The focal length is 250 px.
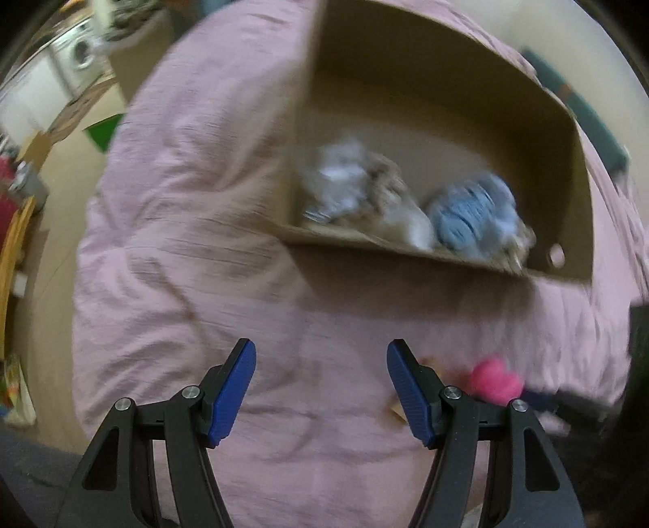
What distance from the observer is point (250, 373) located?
10.7 cm

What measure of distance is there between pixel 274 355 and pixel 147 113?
0.985 ft

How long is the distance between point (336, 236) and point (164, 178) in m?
0.20

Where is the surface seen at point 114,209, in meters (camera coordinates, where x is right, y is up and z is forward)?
(-0.214, 0.069, 0.186)

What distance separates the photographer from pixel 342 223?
0.18 meters

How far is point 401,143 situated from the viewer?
0.663ft

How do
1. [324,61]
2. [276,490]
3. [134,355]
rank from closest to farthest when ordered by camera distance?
[276,490], [134,355], [324,61]

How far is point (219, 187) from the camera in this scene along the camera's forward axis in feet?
0.67

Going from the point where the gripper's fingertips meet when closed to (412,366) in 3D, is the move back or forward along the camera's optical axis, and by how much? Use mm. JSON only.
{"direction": "back", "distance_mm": 40}

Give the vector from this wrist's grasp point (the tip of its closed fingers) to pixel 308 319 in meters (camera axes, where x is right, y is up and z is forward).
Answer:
(-0.009, 0.006, 0.036)

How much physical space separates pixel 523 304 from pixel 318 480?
0.25m

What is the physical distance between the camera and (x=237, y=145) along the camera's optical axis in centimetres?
21.1

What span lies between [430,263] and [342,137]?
0.440 feet

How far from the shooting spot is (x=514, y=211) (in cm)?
16.6

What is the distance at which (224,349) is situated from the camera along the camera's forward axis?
150 millimetres

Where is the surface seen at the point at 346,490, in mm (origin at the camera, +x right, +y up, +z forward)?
(17, -147, 125)

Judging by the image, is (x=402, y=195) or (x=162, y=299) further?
(x=402, y=195)

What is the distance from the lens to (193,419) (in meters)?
0.06

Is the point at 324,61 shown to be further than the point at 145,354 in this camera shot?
Yes

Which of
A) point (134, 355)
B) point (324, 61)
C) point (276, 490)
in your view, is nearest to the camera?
point (276, 490)

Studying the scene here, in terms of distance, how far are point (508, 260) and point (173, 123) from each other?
37.4 cm

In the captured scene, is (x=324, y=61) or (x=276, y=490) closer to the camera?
(x=276, y=490)

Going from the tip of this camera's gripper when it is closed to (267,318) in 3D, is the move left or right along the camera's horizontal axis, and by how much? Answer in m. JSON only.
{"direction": "left", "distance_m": 0.035}

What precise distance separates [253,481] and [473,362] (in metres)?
0.19

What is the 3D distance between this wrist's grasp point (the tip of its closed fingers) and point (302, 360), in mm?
39

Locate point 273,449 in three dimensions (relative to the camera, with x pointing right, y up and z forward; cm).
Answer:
(-3.2, -11.6, 13.6)

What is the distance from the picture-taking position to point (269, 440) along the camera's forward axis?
0.14 meters
